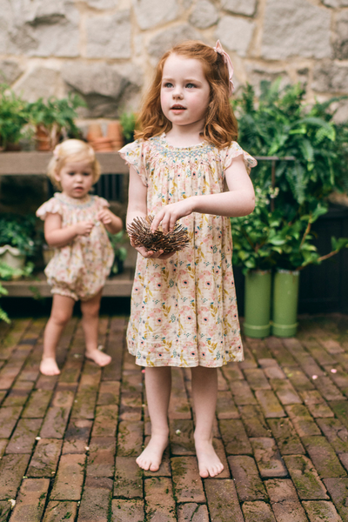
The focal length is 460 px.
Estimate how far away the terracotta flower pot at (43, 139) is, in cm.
348.0
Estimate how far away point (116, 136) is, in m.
3.648
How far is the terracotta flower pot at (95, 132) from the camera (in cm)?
363.3
